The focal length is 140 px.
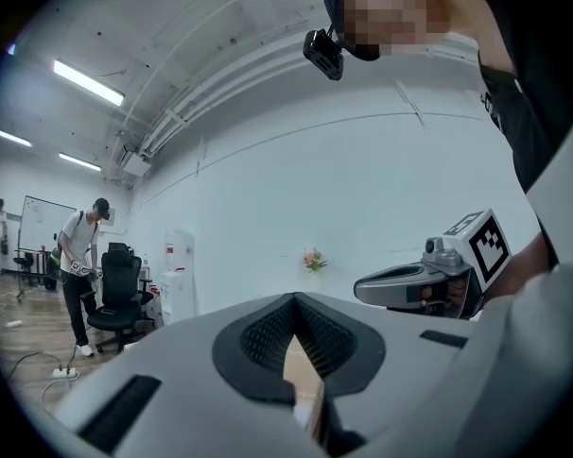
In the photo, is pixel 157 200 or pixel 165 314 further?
pixel 157 200

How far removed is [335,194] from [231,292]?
119.2cm

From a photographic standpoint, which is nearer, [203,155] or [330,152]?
[330,152]

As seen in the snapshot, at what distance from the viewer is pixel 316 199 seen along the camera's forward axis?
973 millimetres

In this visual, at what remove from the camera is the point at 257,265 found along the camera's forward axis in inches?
43.61

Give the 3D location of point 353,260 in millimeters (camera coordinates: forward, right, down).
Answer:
(824, 409, 193)

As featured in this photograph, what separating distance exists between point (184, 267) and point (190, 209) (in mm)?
731

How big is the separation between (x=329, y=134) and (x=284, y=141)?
0.404 metres

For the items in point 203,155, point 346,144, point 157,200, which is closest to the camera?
point 346,144

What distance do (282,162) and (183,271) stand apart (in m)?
1.550

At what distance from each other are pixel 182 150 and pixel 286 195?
7.714 feet

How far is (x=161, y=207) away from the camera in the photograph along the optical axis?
2.054m

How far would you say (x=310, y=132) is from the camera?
1058 mm

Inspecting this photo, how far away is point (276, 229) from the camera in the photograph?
1075mm

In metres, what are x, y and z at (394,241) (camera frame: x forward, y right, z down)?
(0.731, 0.643, 0.076)

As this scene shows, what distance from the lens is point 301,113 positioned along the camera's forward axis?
3.694 feet

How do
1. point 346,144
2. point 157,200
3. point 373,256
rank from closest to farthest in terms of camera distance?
point 373,256 → point 346,144 → point 157,200

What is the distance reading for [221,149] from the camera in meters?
1.527

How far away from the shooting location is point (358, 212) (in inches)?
33.22

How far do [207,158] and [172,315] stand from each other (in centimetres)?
190.6

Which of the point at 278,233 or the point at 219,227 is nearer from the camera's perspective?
the point at 278,233

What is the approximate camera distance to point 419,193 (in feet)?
2.255

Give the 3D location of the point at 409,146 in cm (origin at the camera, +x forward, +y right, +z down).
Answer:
(72.4, 85.8, -57.1)
